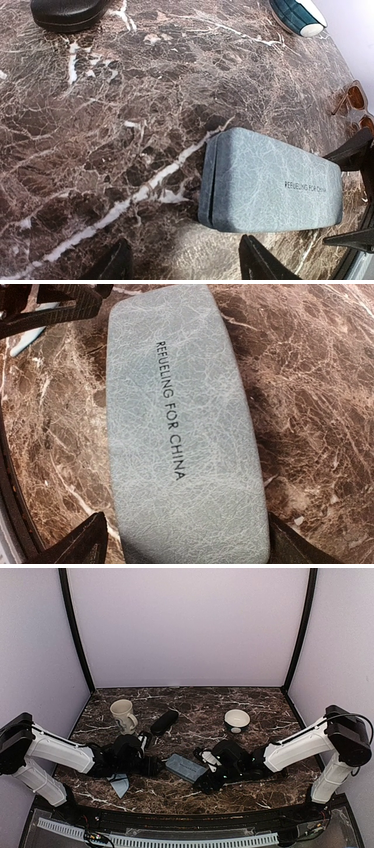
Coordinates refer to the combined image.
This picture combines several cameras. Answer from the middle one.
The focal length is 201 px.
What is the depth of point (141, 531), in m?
0.075
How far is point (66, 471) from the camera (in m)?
0.134
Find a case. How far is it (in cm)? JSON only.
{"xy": [181, 430], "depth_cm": 8.2}
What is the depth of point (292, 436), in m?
0.102
